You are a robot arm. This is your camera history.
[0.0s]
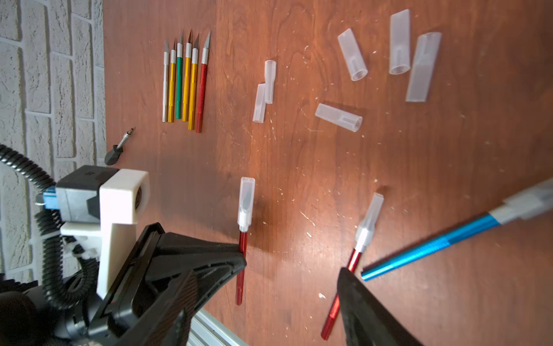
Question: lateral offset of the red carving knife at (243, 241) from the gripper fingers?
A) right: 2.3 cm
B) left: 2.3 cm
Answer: B

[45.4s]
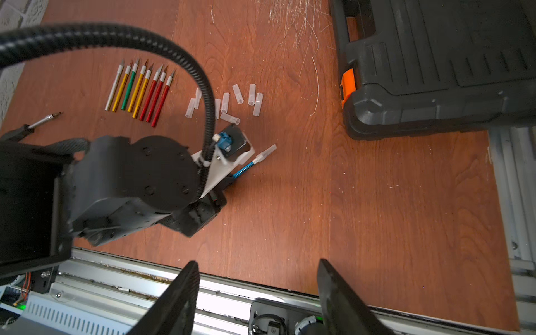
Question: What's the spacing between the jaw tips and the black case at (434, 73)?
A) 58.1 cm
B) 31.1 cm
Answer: B

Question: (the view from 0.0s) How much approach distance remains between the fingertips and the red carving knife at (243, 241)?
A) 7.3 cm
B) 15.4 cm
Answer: A

